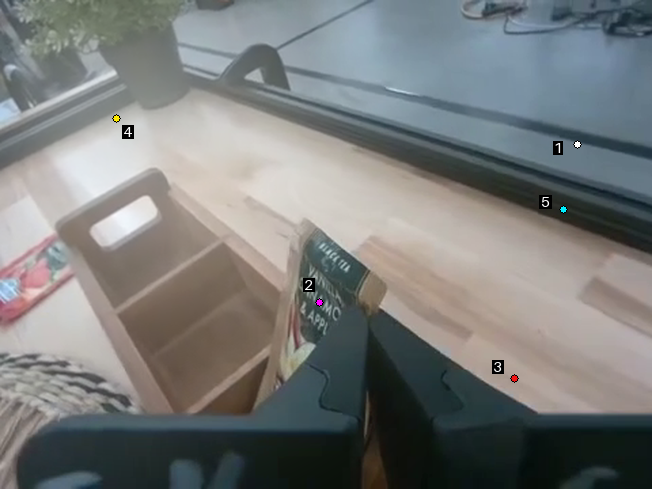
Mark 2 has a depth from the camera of 0.126 m.
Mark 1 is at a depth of 1.685 m.
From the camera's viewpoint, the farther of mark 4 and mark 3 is mark 4.
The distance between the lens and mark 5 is 0.258 m.
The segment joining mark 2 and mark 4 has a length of 0.515 m.
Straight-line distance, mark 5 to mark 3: 0.114 m.
